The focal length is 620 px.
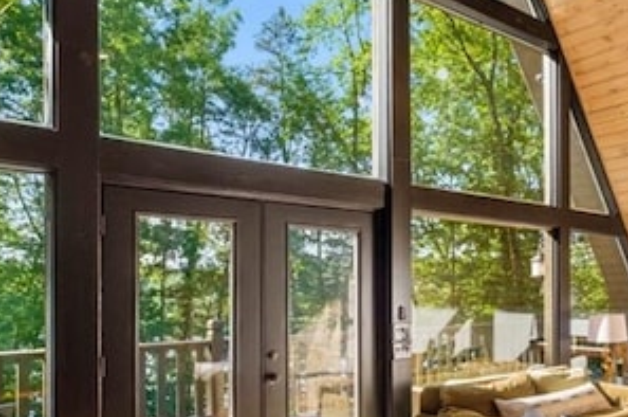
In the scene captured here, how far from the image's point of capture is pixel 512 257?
552 centimetres

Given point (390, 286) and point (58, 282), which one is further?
point (390, 286)

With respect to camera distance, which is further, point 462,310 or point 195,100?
point 462,310

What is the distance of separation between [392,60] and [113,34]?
1880 mm

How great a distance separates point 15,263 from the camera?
3.26m

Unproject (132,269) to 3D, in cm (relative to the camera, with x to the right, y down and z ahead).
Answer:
(-93, 35, 354)

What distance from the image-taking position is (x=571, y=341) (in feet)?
18.6

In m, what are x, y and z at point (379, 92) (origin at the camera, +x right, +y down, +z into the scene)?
(0.51, -0.83, 4.66)

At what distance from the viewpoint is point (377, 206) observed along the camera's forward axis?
446 centimetres

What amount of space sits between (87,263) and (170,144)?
0.81m

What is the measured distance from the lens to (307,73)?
4.42m

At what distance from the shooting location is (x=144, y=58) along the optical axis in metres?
3.78

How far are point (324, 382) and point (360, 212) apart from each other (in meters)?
1.21

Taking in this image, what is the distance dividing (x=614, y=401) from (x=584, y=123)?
2.76 meters

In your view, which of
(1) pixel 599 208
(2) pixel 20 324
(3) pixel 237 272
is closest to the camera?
(2) pixel 20 324

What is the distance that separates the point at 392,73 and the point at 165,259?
2.10m

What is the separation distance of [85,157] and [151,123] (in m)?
0.45

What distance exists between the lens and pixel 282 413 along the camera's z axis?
12.9ft

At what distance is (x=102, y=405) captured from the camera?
3.32m

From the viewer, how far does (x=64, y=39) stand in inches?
136

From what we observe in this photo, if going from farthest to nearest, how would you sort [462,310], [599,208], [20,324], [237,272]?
[599,208] → [462,310] → [237,272] → [20,324]

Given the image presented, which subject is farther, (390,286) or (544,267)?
(544,267)

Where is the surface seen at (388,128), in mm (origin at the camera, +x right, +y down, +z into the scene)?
(564, -571, 4600)
